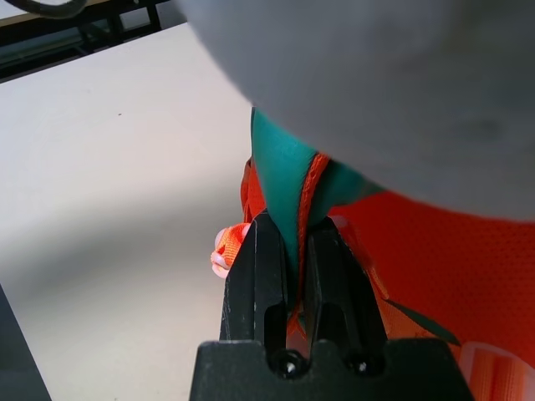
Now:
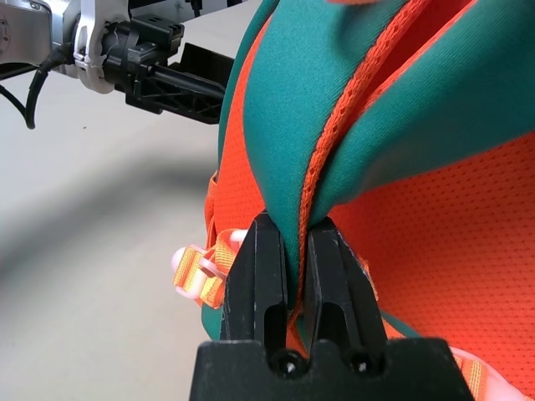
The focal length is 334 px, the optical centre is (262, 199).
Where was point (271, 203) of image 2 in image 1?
on the gripper
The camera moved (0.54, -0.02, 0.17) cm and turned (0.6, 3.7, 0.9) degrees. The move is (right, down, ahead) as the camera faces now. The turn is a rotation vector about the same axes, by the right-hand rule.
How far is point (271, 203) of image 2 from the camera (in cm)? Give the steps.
Match in image 1: it moves with the camera, so can't triangulate
Estimated depth: about 11.1 cm
